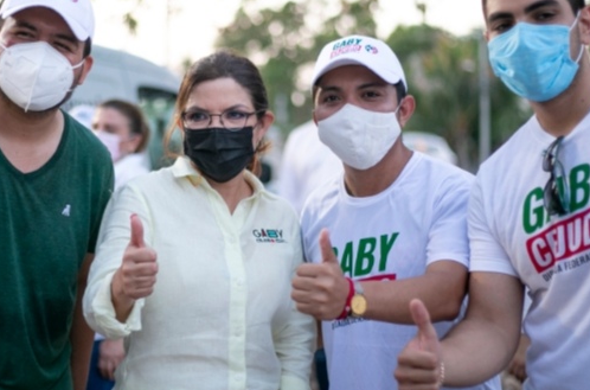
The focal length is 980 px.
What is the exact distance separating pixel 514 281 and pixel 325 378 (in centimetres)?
206

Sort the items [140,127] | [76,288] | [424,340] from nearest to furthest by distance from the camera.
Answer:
[424,340]
[76,288]
[140,127]

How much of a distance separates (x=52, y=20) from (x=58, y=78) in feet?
0.68

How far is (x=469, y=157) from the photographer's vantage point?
52.6 meters

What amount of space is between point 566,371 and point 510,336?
0.71 feet

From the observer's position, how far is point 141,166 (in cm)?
610

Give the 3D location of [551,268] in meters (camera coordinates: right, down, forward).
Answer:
(0.72, 0.20, 2.82)

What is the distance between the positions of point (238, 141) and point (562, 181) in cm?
103

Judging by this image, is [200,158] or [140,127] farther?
[140,127]

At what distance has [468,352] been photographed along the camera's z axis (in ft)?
9.15

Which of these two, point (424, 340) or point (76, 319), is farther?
point (76, 319)

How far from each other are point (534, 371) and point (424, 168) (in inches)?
30.0

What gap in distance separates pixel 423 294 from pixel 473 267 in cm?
21

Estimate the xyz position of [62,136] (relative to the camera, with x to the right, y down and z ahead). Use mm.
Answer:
(-724, -180, 3025)

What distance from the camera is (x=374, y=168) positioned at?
331cm

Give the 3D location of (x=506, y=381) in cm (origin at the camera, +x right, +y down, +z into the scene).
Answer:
(158, 139, 756)

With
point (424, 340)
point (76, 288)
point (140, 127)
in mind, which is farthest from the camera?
point (140, 127)

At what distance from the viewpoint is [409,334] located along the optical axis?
10.3 ft

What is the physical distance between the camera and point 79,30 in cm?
300

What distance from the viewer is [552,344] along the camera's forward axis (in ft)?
9.25

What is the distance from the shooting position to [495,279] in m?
2.96

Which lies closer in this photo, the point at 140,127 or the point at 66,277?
the point at 66,277

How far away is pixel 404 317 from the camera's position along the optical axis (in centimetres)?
282
